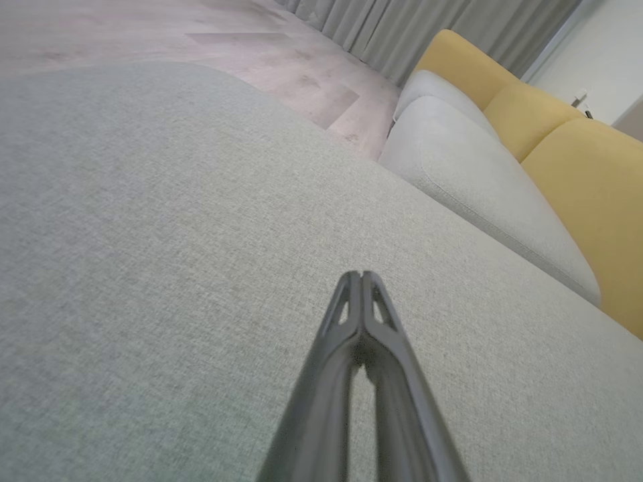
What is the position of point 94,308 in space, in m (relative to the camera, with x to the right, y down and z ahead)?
(-0.096, 0.029, 0.147)

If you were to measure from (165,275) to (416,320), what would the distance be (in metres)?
0.156

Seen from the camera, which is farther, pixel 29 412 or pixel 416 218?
pixel 416 218

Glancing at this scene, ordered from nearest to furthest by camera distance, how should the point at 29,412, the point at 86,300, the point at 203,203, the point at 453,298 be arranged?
1. the point at 29,412
2. the point at 86,300
3. the point at 203,203
4. the point at 453,298

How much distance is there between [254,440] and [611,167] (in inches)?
50.22

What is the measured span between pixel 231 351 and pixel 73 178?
131mm

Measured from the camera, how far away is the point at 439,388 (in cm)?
18.8

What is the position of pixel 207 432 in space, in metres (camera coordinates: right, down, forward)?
(-0.045, 0.077, 0.131)

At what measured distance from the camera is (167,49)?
127.7 cm

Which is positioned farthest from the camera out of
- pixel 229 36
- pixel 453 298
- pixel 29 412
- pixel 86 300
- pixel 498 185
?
pixel 229 36

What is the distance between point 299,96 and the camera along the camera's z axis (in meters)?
1.607

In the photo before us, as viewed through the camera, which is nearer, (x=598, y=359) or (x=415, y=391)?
(x=415, y=391)

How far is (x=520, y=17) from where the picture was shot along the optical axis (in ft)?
9.107

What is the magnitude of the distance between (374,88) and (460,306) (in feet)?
9.048

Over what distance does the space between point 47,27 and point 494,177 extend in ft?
4.297

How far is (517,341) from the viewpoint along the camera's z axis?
253mm

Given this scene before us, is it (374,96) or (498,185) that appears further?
(374,96)

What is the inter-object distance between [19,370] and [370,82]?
3.030m

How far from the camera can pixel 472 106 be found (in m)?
1.956

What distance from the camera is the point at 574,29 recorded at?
2473 millimetres

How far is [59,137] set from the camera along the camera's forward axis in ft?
0.690

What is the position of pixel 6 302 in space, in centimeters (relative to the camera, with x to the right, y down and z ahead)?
(-12.4, 2.4, 13.6)

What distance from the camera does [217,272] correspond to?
18.3 cm
